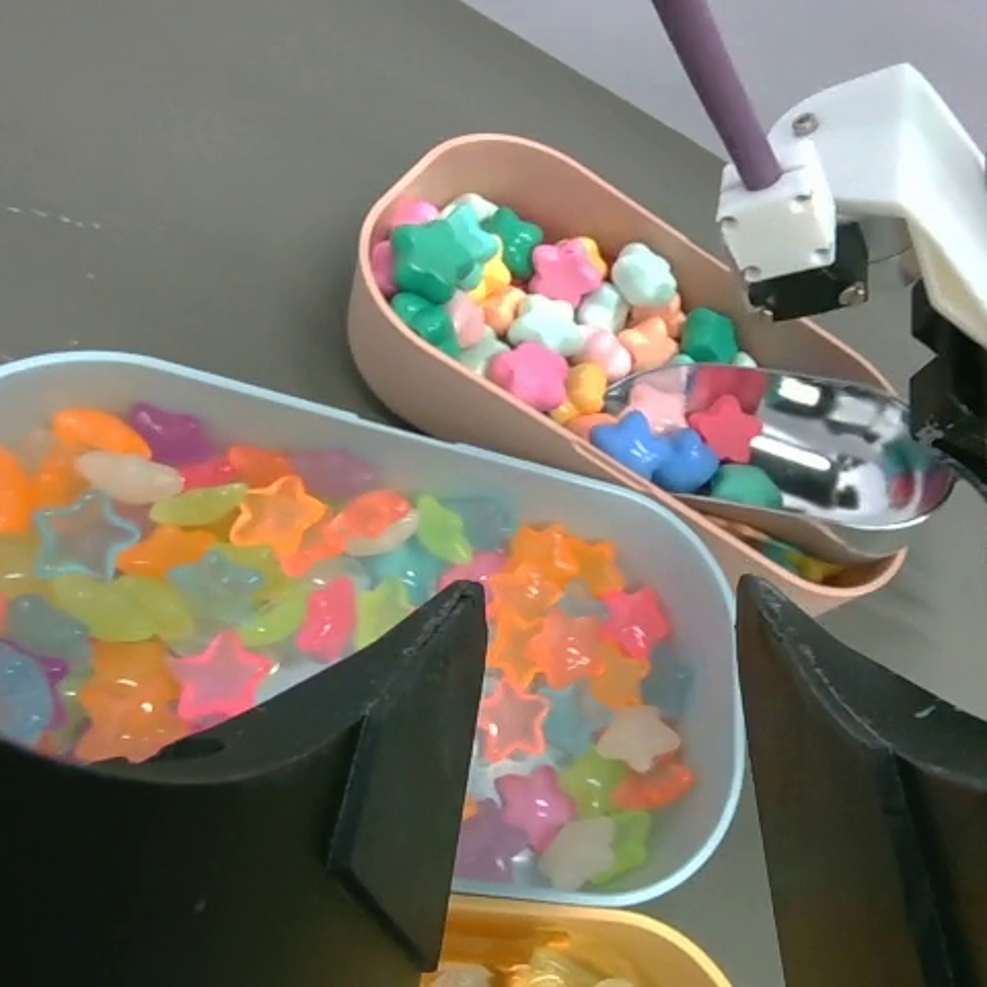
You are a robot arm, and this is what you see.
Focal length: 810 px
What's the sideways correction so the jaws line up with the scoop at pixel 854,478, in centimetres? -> right 7.5
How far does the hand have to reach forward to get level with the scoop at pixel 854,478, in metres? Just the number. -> 0.081
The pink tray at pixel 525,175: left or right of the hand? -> left
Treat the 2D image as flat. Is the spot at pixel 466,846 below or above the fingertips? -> below
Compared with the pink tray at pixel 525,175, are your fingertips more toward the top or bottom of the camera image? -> bottom
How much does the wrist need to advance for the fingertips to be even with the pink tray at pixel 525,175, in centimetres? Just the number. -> 17.6
